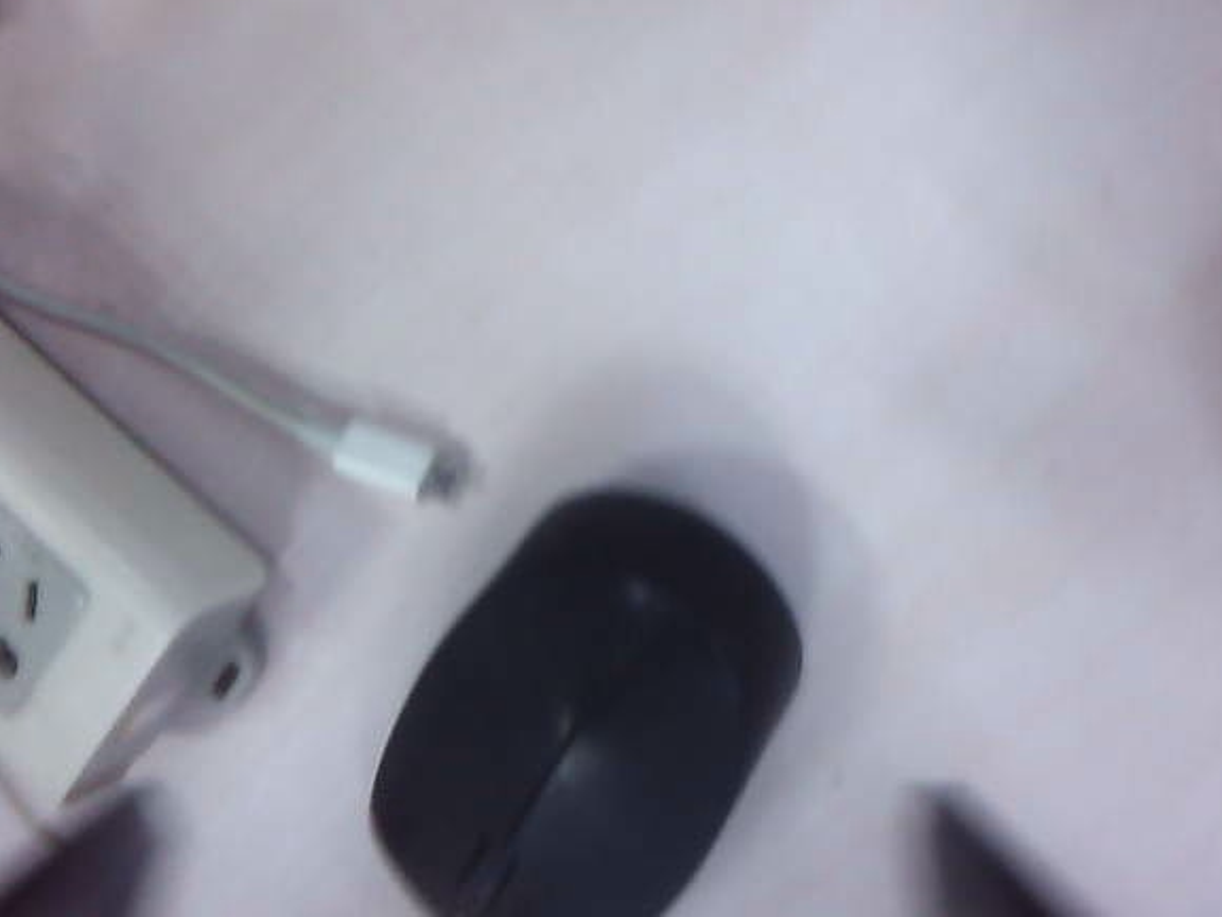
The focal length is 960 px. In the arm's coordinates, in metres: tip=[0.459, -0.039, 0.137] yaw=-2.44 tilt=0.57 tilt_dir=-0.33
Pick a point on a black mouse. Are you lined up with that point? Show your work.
Black mouse: pixel (590, 716)
Going straight down, the gripper lands at: (704, 629)
Offset right in the picture: about -0.018 m
Offset up in the picture: about -0.015 m
Picture right, in the arm's axes = (cos(yaw), sin(yaw)) = (cos(-2.44), sin(-2.44)) = (-0.764, -0.645)
Picture up, in the arm's axes = (-sin(yaw), cos(yaw)) = (0.645, -0.764)
Move = offset right * picture right + offset up * picture up = -0.018 * (-0.764, -0.645) + (-0.015) * (0.645, -0.764) = (0.004, 0.023) m
New position = tip + move = (0.459, -0.039) + (0.004, 0.023) = (0.463, -0.016) m
Length of the move = sqrt(0.004^2 + 0.023^2) = 0.023 m
Lined up (within 0.02 m)? 0.023 >= 0.02, so no
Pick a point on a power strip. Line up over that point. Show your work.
Power strip: pixel (35, 623)
Going straight down, the gripper lands at: (704, 629)
Offset right in the picture: about -0.132 m
Offset up in the picture: about -0.009 m
Picture right, in the arm's axes = (cos(yaw), sin(yaw)) = (cos(-2.44), sin(-2.44)) = (-0.764, -0.645)
Picture up, in the arm's axes = (-sin(yaw), cos(yaw)) = (0.645, -0.764)
Move = offset right * picture right + offset up * picture up = -0.132 * (-0.764, -0.645) + (-0.009) * (0.645, -0.764) = (0.095, 0.092) m
New position = tip + move = (0.459, -0.039) + (0.095, 0.092) = (0.554, 0.053) m
Length of the move = sqrt(0.095^2 + 0.092^2) = 0.132 m
Lined up to begin with (within 0.02 m)? 0.132 >= 0.02, so no
